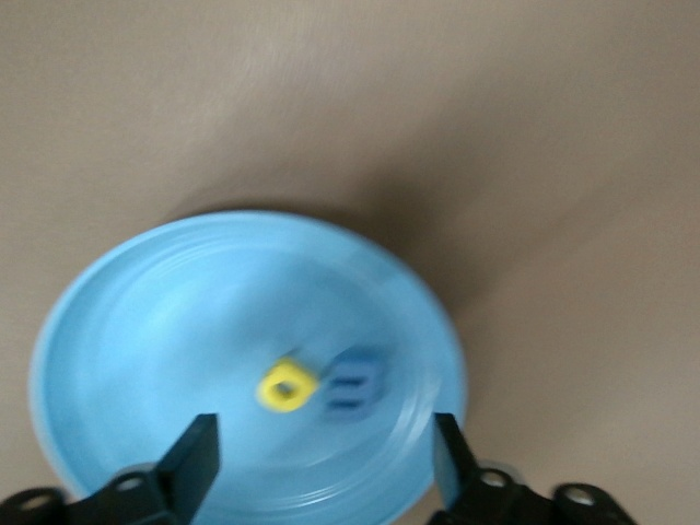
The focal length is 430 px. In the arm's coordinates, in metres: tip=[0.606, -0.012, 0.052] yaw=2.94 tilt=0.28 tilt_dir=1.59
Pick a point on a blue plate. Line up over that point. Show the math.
Blue plate: at (168, 333)
Going straight down, the gripper lands at: (325, 354)
Error right in the image ≈ -0.075 m
Error up in the image ≈ 0.016 m
Image right, in the arm's axes = (cos(yaw), sin(yaw)) = (cos(2.94), sin(2.94)) = (-0.980, 0.200)
Image up, in the arm's axes = (-sin(yaw), cos(yaw)) = (-0.200, -0.980)
Move = error right × image right + error up × image up = -0.075 × (-0.980, 0.200) + 0.016 × (-0.200, -0.980) = (0.070, -0.031) m
Goal = tip + move = (0.606, -0.012) + (0.070, -0.031) = (0.676, -0.043) m
Distance to move = √(0.070² + (-0.031)²) = 0.077 m
Already lined up (within 0.02 m)? 0.077 ≥ 0.02, so no
